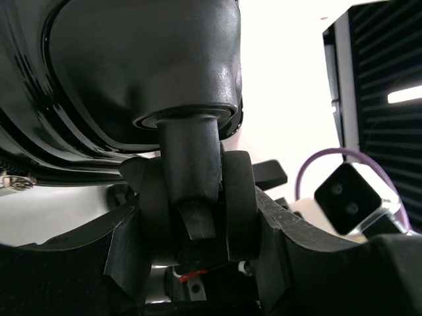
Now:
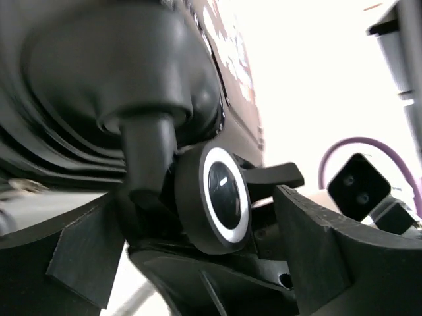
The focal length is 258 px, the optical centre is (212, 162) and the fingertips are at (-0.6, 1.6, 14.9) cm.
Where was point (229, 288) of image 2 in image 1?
out of view
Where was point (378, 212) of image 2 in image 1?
[367, 222]
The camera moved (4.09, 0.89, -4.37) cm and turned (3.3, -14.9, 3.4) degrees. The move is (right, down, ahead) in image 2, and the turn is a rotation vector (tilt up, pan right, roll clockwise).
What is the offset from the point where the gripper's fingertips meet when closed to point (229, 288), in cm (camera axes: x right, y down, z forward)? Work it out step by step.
Same point in image 1: out of view, so can't triangulate
Depth ≈ 14.0 cm
Right of the camera = (x − centre x) × depth ÷ focal length = (229 − 212) × 14.0 ÷ 258 = 0.9 cm
Down from the camera = (y − centre y) × depth ÷ focal length = (288 − 162) × 14.0 ÷ 258 = 6.8 cm
From the fingertips = (right, down, depth) − fingertips = (0.9, 6.8, 14.0) − (-0.6, 1.6, 14.9) = (1.5, 5.2, -0.9) cm
Between the fingers? no
